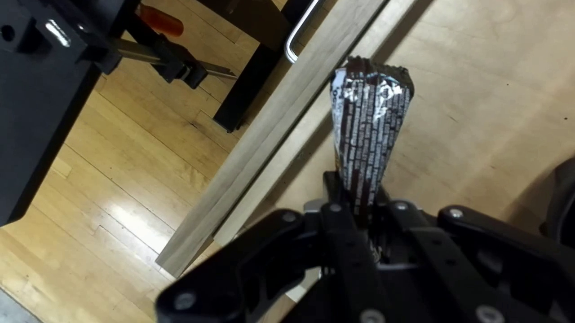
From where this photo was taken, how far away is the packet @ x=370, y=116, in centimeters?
12.6 cm
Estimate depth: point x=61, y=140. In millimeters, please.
261 mm
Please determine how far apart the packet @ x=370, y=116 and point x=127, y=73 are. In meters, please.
1.130 m
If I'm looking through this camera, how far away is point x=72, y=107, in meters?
0.248 m
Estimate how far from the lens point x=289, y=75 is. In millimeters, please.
194 mm
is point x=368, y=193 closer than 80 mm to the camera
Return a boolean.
false
